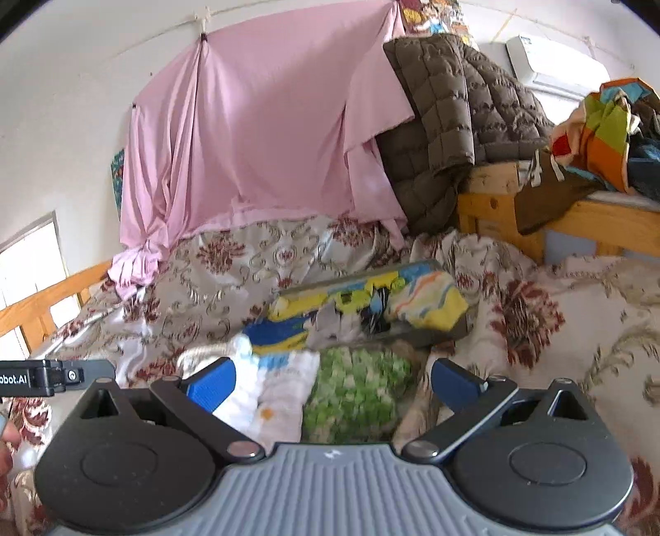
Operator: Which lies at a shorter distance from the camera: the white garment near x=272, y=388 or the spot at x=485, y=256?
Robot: the white garment near x=272, y=388
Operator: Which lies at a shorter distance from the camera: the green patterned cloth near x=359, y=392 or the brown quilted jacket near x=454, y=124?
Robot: the green patterned cloth
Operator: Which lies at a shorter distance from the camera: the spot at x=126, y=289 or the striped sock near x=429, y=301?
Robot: the striped sock near x=429, y=301
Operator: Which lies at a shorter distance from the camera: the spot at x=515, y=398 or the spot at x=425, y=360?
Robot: the spot at x=515, y=398
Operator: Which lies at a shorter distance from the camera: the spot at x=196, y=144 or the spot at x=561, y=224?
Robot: the spot at x=561, y=224
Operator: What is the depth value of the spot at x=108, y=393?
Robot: about 7 cm
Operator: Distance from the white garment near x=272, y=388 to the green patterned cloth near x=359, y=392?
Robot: about 9 cm
